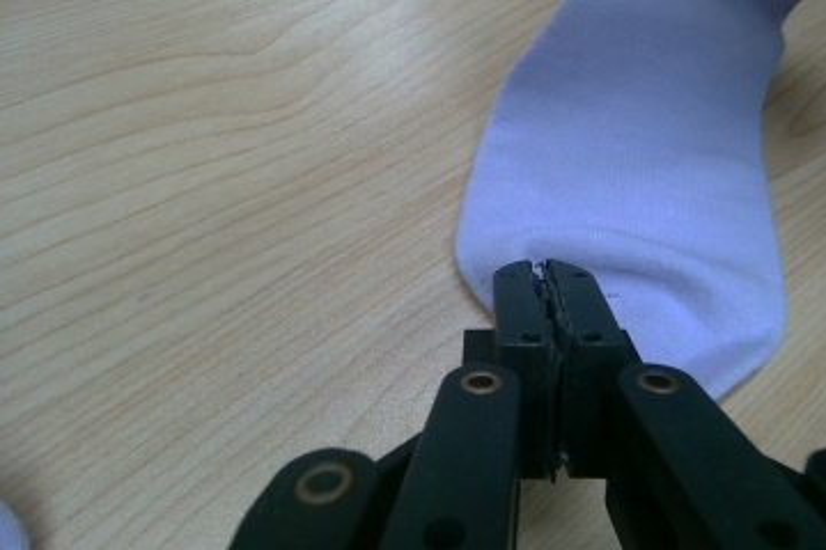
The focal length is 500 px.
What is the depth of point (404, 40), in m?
0.157
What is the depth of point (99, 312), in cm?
10.7
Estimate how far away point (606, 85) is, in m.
0.141
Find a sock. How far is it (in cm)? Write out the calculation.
Position in the image: (620, 177)
Edges: (468, 190), (768, 198)
Apparent size = sqrt((768 - 468)**2 + (198 - 190)**2) = 300 px
Actual size ~ 8.1 cm
Distance from the camera = focal length * actual size / apparent size = 500 * 8.1 / 300 = 13.5 cm
